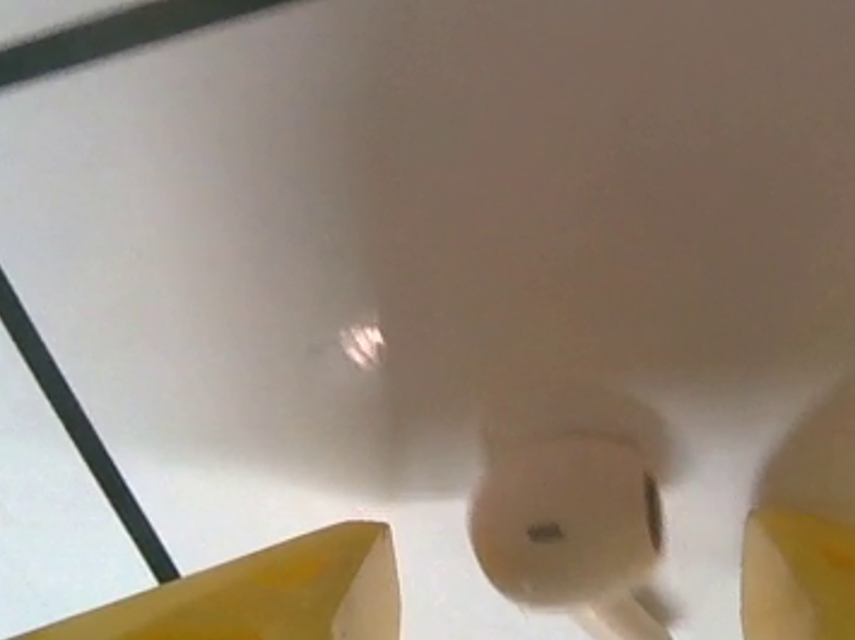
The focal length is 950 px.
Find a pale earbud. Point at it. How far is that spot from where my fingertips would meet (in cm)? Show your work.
Where the fingertips would meet: pixel (567, 567), depth ≈ 9.3 cm
Pale earbud: pixel (564, 508), depth ≈ 8.9 cm
Ahead = object depth − fingertip depth = 8.9 − 9.3 = -0.4 cm
Right of the fingertips ≈ 0.0 cm
Down from the fingertips ≈ -0.7 cm
Distance = √(ahead² + right² + down²) = √((-0.4)² + 0.0² + (-0.7)²) = 0.8 cm
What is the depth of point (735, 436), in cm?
9.1
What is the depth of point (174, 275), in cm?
9.6
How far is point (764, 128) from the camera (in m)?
0.077
